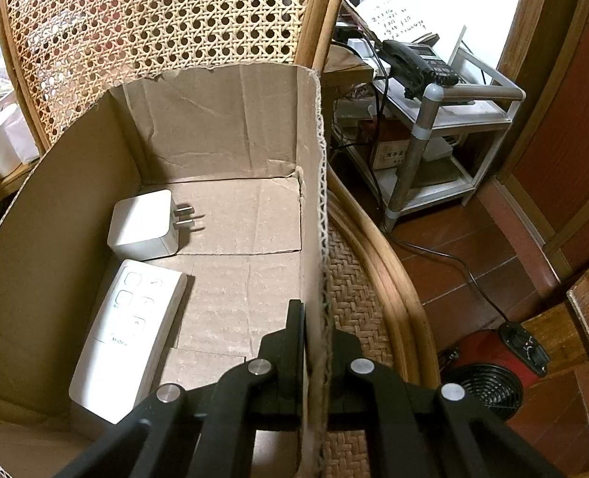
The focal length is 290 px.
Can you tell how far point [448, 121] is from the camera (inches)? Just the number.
19.1
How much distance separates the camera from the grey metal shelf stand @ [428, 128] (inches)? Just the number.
18.4
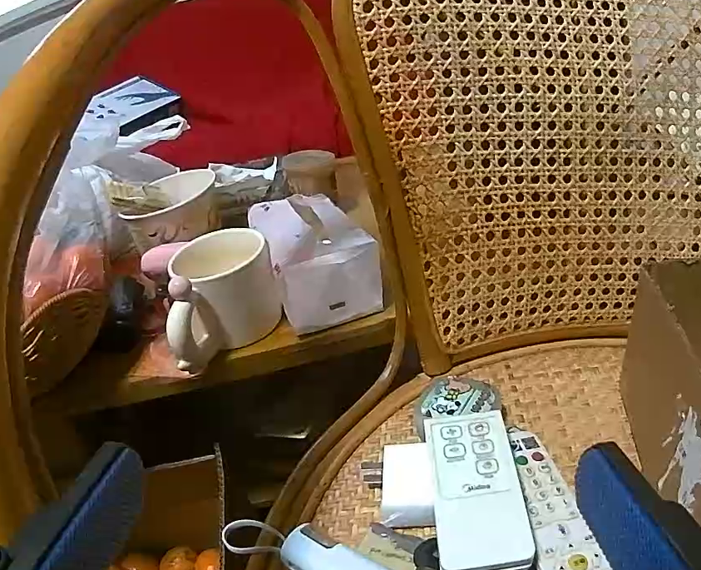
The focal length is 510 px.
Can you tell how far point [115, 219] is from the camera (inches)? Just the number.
24.2
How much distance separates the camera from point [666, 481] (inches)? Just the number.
9.6
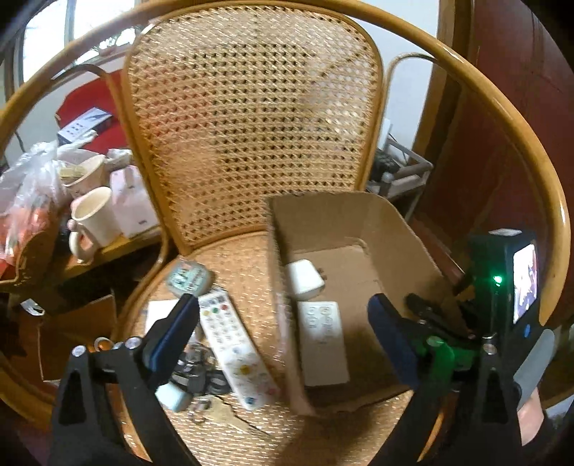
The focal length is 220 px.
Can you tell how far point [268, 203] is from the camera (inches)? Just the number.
10.8
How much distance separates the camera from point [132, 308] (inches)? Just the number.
10.4
